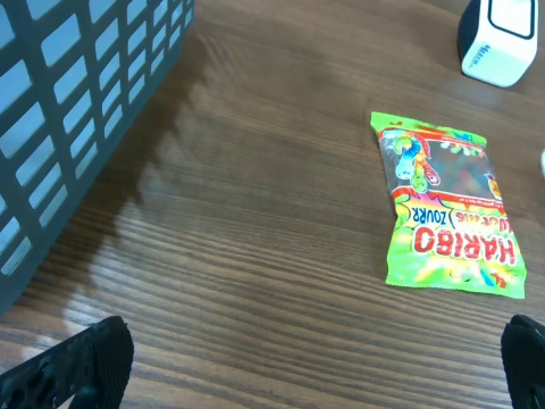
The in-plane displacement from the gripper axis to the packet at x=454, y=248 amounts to 0.115 m right and 0.101 m down.
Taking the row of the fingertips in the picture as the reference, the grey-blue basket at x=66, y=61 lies above it.
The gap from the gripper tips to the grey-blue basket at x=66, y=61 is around 0.174 m.
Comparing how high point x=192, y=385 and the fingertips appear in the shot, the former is lower.
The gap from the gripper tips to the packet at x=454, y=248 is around 0.251 m.
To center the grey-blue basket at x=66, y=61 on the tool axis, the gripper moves 0.120 m left and 0.057 m up.
